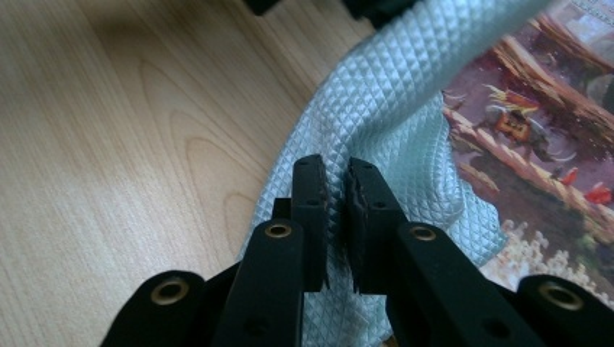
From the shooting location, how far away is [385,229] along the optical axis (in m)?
0.07

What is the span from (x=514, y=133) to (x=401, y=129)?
59mm

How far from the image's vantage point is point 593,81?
14.1 cm

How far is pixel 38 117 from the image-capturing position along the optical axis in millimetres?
127

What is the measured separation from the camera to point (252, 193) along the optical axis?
12.3cm

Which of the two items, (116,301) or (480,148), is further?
(480,148)

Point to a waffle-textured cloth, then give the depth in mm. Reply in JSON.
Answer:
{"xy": [391, 109], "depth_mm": 97}

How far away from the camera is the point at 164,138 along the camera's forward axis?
12.8cm

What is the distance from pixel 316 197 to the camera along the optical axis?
0.252ft

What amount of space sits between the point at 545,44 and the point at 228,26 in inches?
5.94

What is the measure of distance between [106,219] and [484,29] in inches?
5.45

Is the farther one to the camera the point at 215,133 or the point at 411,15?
the point at 215,133

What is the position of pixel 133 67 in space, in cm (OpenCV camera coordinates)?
(-7.6, -4.7, 13.8)

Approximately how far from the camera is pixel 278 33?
14.9 centimetres

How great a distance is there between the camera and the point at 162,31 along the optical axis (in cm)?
14.5

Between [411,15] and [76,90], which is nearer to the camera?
[411,15]

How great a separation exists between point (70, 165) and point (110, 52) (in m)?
0.05

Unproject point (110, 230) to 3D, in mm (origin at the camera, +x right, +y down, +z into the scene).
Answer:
(-71, 21, 114)
